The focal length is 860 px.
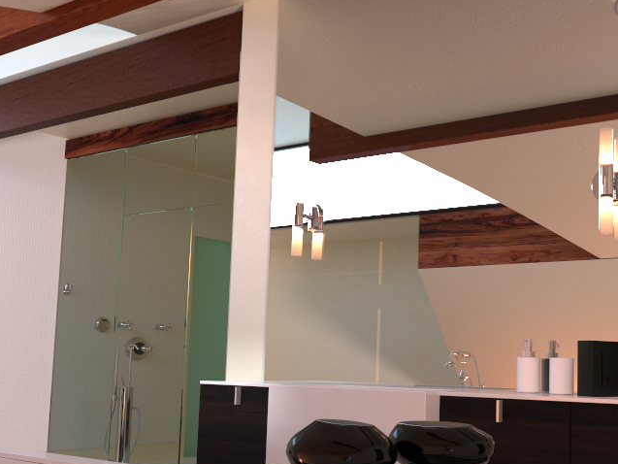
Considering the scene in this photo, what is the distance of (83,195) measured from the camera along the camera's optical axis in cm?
624

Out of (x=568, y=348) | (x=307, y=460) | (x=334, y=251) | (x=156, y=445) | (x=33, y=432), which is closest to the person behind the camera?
(x=307, y=460)

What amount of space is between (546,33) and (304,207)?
1137mm

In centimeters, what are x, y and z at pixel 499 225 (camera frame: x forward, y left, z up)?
(291, -65, 2)

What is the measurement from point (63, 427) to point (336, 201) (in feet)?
11.5

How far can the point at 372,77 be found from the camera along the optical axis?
134 inches

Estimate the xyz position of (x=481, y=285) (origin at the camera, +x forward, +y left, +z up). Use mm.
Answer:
(2915, -592, -184)

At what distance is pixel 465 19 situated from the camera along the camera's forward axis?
3.17 metres

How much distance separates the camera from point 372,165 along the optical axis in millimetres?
3308

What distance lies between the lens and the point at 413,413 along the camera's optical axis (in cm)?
250

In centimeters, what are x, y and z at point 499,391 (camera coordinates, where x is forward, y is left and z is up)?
(271, -61, -51)

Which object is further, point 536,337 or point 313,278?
point 313,278

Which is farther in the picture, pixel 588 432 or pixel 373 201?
pixel 373 201

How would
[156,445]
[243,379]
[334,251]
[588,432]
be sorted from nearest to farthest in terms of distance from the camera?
[588,432] < [334,251] < [243,379] < [156,445]

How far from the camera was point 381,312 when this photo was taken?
3.16 m

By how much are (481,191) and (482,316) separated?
1.43 ft

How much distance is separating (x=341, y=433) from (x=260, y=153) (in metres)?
2.88

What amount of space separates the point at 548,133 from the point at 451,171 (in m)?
0.38

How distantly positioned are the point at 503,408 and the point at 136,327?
3660 millimetres

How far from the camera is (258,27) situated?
3872 millimetres

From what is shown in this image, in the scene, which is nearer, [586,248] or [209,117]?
[586,248]

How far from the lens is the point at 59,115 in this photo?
15.6ft

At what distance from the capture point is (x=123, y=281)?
581cm
